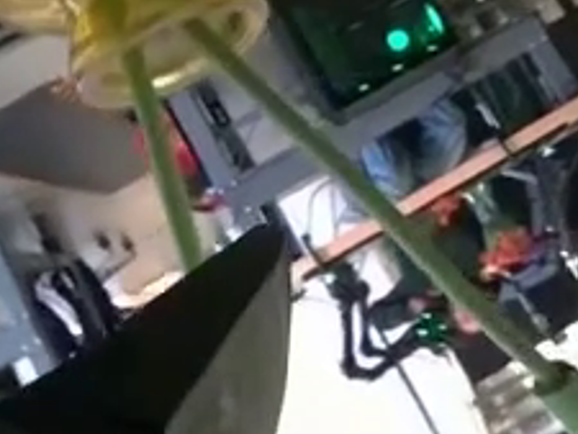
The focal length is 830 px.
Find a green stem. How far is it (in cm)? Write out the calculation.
Pixel: (232, 62)
Edge pixels: (190, 24), (556, 384)
Size in the image = √((556 - 190)² + (384 - 24)²) = 513 px
Actual size ≈ 9.6 cm
Depth = focal length · actual size / size in the image = 830 · 9.6 / 513 = 15.5 cm
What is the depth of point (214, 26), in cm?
14.0
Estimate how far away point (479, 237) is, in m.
3.023
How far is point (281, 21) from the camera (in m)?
2.608
